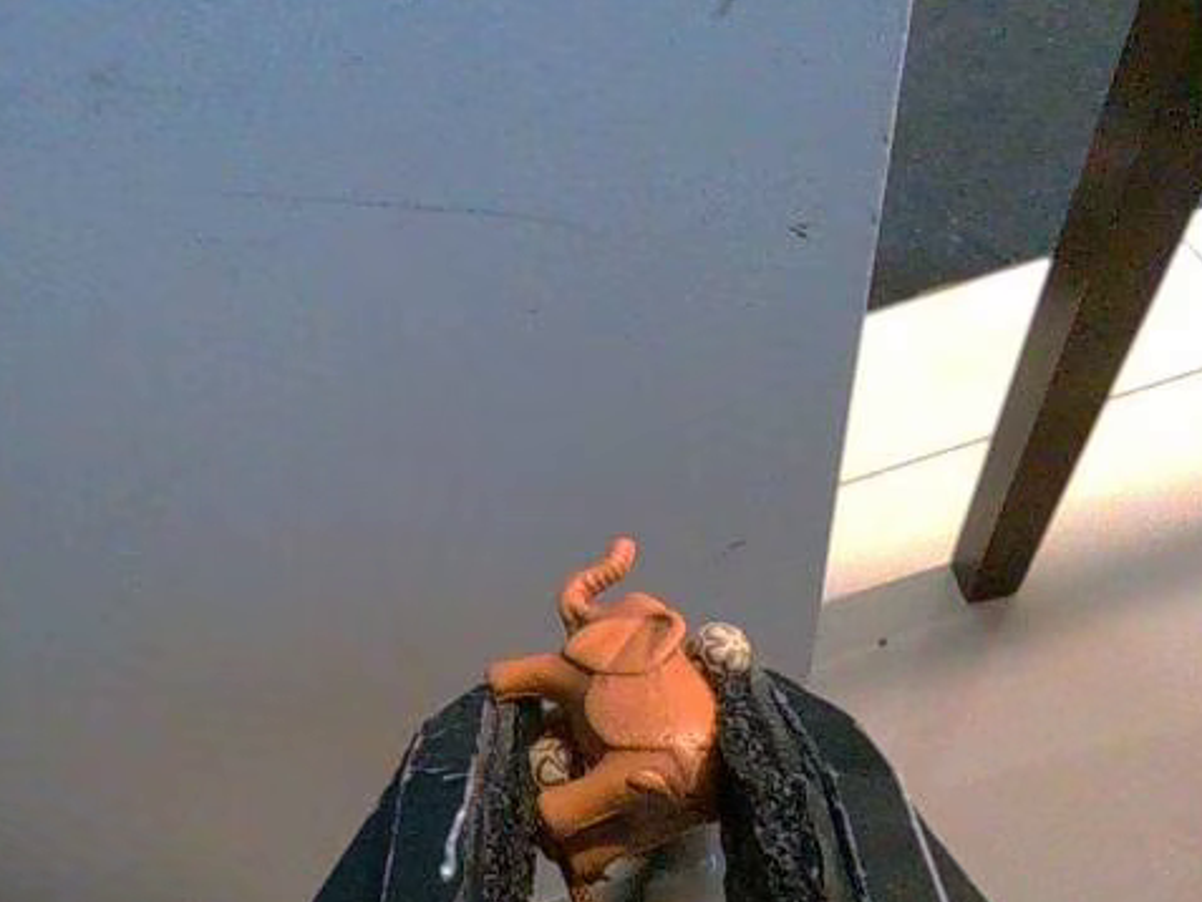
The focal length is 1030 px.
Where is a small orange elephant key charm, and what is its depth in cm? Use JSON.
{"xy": [623, 757], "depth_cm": 10.0}
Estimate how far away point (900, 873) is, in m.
0.08
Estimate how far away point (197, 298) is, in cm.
24.4
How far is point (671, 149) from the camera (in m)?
0.24
